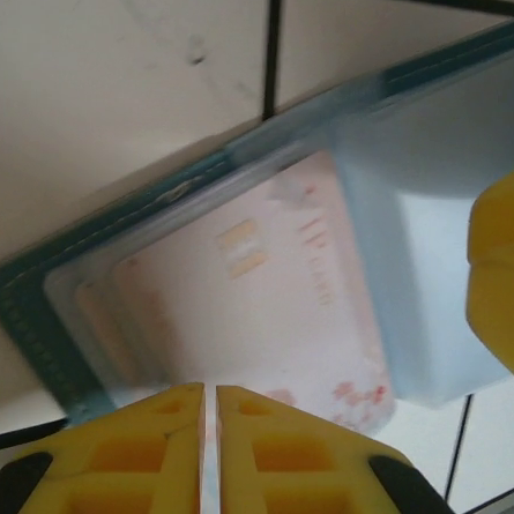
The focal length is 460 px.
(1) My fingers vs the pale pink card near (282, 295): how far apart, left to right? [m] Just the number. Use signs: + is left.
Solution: -0.017
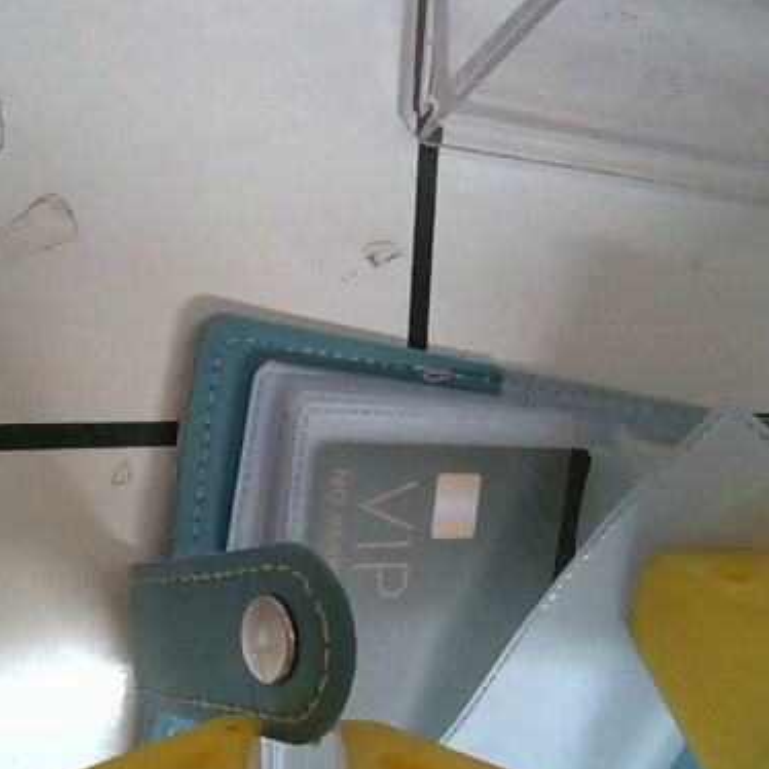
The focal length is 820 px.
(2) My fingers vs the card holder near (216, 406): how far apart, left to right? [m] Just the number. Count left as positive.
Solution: 0.013
